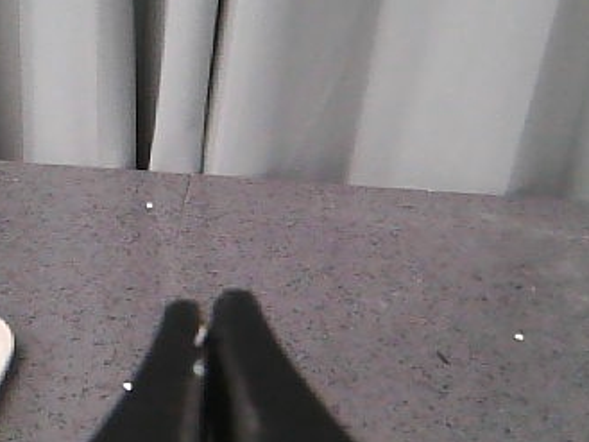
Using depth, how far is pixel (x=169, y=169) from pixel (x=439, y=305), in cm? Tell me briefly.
The vector from pixel (x=169, y=169) to pixel (x=439, y=305) has a length of 23.9cm.
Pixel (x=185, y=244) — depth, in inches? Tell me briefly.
Looking through the camera, pixel (x=185, y=244) is about 23.9in away.
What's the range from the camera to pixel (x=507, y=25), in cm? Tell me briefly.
Pixel (x=507, y=25) has a depth from the camera of 63.4cm.
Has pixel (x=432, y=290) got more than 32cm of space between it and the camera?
Yes.
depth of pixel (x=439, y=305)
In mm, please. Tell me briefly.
Pixel (x=439, y=305) is at a depth of 577mm.
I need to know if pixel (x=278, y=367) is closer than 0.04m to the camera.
No.
